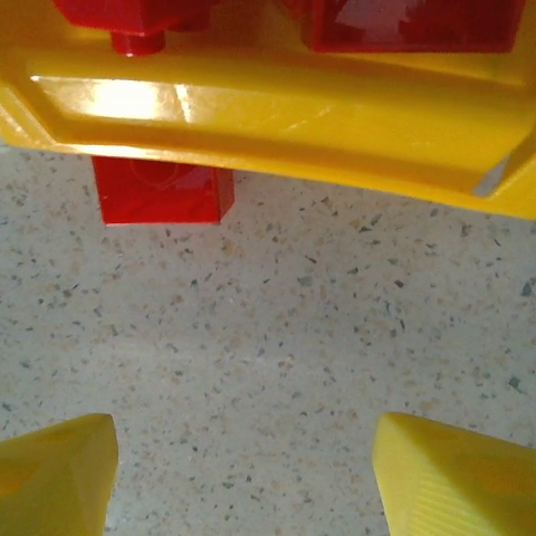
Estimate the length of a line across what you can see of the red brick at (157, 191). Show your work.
True span ≈ 3.5 cm
Opposite edges: (97, 191), (233, 191)
Span in pixels = 233 − 97 = 136 px
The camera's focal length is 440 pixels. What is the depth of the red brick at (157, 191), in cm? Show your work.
Distance from the camera = focal length × true span ÷ span in pixels = 440 × 3.5 ÷ 136 = 11.3 cm
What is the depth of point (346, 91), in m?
0.072
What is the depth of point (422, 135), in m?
0.073
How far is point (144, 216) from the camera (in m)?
0.111
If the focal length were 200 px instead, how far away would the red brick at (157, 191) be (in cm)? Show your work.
Distance from the camera = focal length × true span ÷ span in pixels = 200 × 3.5 ÷ 136 = 5.1 cm
